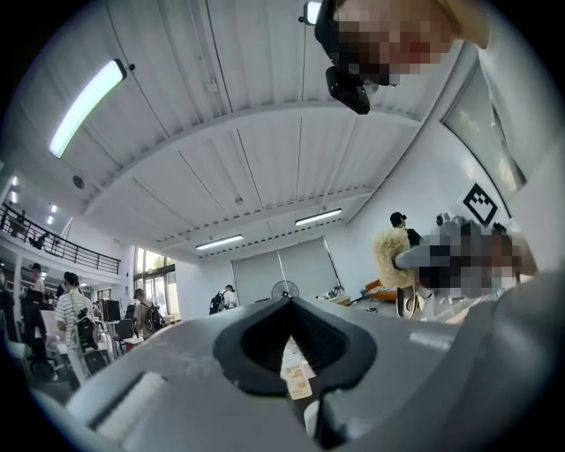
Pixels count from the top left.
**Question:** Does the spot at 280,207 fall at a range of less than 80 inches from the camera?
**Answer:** No

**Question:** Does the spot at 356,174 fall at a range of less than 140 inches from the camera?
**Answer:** Yes

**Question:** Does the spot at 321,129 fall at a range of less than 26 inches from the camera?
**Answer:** No

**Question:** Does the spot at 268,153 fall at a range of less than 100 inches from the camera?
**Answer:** Yes

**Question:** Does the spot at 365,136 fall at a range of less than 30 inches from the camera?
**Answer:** No

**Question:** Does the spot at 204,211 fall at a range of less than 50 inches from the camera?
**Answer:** No

